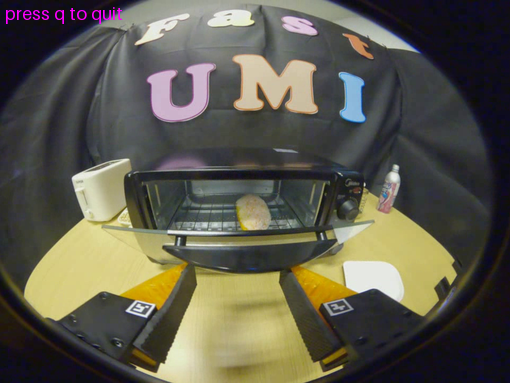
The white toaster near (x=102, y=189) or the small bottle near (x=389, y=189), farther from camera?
the small bottle
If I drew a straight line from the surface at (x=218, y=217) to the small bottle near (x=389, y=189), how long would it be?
around 0.570 m
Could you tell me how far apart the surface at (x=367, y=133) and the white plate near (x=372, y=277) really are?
around 0.790 m
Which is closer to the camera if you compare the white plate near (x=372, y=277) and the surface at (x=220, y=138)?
the white plate near (x=372, y=277)
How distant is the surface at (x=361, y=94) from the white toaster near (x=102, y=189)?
around 1.143 m
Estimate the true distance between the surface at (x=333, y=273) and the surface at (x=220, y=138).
around 0.640 m
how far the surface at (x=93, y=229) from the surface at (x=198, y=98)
around 0.650 m
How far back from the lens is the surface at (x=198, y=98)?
around 0.581 m
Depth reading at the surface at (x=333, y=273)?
around 0.263 m
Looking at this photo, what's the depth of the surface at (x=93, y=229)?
around 0.313 m
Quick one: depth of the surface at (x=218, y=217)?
around 0.342 m
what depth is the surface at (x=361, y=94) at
around 0.613 m
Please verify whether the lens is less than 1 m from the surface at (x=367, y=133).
yes
